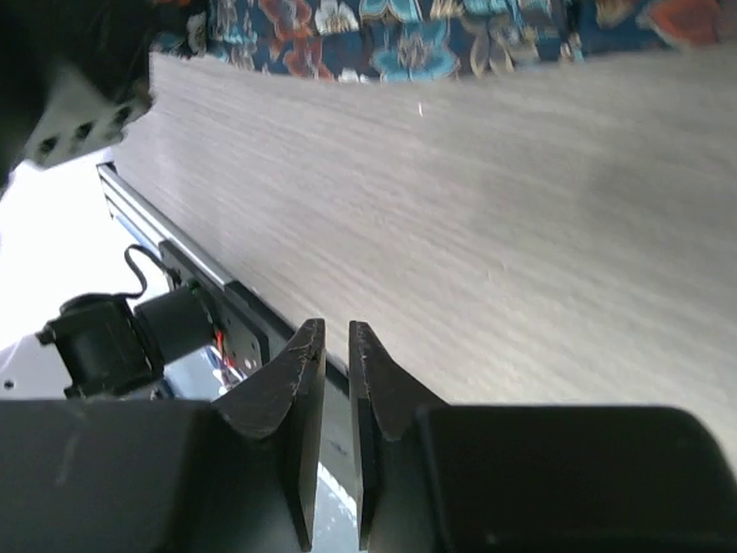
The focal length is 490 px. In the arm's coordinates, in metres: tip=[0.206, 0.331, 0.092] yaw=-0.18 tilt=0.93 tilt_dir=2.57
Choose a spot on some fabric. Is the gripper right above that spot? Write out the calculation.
Fabric: pixel (348, 27)
Where the gripper would land: (487, 253)
Offset right in the image: about -0.067 m
Offset up in the image: about 0.075 m
Image right, in the arm's axes = (cos(yaw), sin(yaw)) = (cos(-0.18), sin(-0.18)) = (0.984, -0.179)
Image up, in the arm's axes = (-sin(yaw), cos(yaw)) = (0.179, 0.984)
Move = offset right * image right + offset up * image up = -0.067 * (0.984, -0.179) + 0.075 * (0.179, 0.984) = (-0.053, 0.086) m
Goal = tip + move = (0.206, 0.331) + (-0.053, 0.086) = (0.153, 0.417) m
Length of the move = sqrt((-0.053)^2 + 0.086^2) = 0.101 m
Lined up (within 0.02 m)? 0.101 >= 0.02, so no
